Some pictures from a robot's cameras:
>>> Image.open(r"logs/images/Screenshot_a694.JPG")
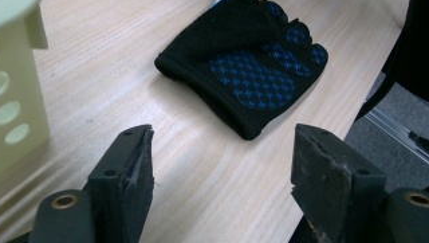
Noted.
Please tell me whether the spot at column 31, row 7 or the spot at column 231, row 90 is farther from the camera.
spot at column 231, row 90
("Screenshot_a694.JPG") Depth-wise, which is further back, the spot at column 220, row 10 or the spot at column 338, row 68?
spot at column 338, row 68
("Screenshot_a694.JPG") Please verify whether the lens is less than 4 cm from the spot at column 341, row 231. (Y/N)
N
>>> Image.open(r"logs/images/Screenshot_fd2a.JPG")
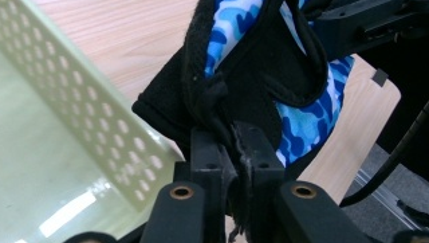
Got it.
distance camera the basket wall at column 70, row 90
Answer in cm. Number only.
19.6
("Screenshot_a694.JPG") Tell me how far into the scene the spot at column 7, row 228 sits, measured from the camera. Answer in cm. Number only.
10.5
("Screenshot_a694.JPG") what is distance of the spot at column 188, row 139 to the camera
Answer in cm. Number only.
15.0
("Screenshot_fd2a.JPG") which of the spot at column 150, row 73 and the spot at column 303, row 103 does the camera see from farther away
spot at column 150, row 73
